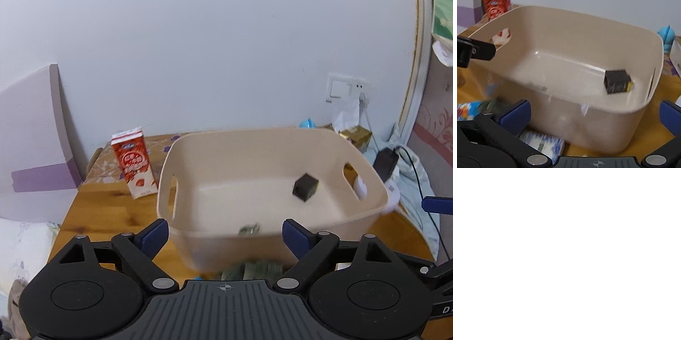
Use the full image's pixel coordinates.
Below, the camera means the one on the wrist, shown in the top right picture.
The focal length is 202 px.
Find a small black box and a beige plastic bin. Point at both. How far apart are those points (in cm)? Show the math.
Small black box: at (617, 81), depth ≈ 34.9 cm
Beige plastic bin: at (589, 19), depth ≈ 37.0 cm
Gap in the image plane ≈ 12.3 cm
Depth gap = 37.0 - 34.9 = 2.1 cm
Straight-line distance = √(gap in the image plane² + depth gap²) = √(12.3² + 2.1²) = 12.5 cm
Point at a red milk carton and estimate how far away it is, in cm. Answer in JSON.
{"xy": [497, 6], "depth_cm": 40.6}
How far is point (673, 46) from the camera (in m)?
0.447
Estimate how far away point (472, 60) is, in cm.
23.1
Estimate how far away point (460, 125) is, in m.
0.072
